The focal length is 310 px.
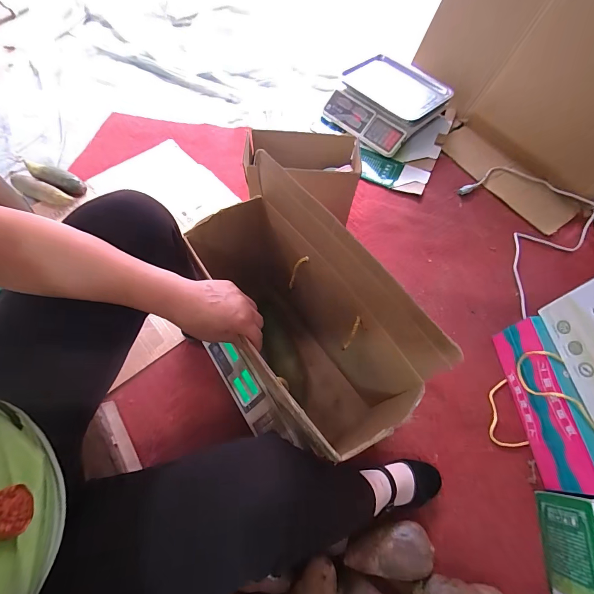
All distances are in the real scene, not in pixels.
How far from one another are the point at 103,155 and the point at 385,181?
38.52 inches

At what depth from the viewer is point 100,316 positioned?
0.469 meters

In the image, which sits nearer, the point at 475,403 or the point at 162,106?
the point at 475,403

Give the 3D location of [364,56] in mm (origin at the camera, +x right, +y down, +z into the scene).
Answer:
(298, -1065, 1370)

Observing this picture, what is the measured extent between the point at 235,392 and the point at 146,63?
4.792ft

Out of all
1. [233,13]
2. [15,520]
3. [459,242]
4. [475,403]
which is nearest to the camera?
[15,520]

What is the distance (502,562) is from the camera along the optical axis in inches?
23.81

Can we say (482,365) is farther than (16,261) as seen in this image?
Yes

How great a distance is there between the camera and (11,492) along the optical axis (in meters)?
0.237

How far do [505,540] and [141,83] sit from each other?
6.154 ft

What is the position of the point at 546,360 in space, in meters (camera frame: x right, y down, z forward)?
(0.520, 0.133, 0.644)

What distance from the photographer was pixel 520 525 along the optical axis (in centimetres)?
63.6

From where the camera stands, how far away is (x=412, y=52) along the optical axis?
1384mm

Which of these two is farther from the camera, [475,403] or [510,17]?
[510,17]

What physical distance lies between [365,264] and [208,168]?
34.56 inches

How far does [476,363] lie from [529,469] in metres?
0.235

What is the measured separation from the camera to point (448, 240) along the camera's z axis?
3.075ft

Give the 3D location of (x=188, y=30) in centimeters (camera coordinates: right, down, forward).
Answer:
(-52.0, -127.6, 148.6)

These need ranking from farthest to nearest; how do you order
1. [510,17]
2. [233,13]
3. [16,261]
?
[233,13]
[510,17]
[16,261]

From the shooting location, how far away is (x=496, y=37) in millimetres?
1261

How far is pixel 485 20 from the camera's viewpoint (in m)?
1.193

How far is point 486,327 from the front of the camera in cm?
80.8

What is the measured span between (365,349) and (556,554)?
0.558 m
